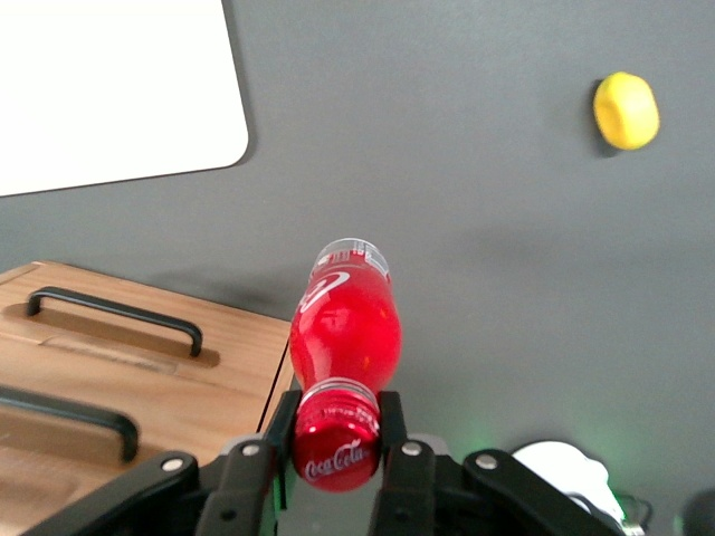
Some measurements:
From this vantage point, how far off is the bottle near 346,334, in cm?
I'd say 17.2cm.
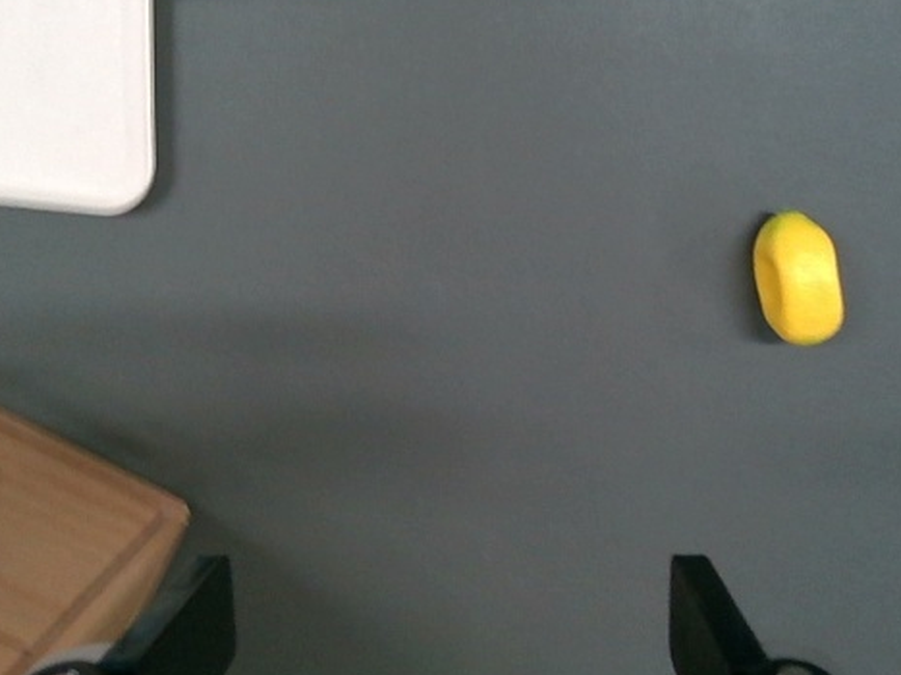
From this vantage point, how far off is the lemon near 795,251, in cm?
I'd say 44.6cm.
